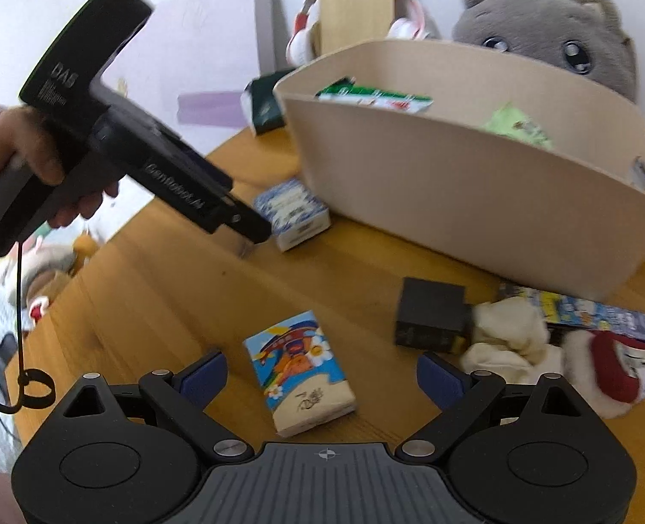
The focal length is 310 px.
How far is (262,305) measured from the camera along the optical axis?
0.767ft

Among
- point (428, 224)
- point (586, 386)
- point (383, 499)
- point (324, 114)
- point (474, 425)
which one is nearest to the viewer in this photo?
point (383, 499)

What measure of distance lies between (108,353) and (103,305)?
6.3 centimetres

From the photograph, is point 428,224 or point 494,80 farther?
point 494,80

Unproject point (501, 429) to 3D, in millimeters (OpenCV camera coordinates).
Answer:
(40, 37, 56)

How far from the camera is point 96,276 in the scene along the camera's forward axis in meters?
0.300

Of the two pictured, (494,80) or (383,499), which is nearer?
(383,499)

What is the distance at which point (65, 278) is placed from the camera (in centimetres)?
71.5

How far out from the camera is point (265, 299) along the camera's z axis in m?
0.237

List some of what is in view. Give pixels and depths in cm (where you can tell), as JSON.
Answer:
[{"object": "printed flat packet", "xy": [593, 311], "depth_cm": 15.3}, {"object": "cartoon-print tissue pack", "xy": [299, 373], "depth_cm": 17.4}, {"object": "cream cloth", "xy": [506, 343], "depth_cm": 14.5}, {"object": "red-and-white sock", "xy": [615, 366]}, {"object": "black box", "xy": [429, 319], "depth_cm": 17.0}]

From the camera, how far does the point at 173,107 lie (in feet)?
2.433

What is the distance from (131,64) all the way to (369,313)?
1091mm

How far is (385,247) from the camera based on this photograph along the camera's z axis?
0.247 meters

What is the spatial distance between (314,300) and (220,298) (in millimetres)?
78

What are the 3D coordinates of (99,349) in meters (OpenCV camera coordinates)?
(-0.207, 0.077, 0.234)

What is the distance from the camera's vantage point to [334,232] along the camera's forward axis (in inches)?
10.53

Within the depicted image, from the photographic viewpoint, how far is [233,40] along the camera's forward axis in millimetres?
496

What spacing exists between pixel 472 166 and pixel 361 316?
0.121 m
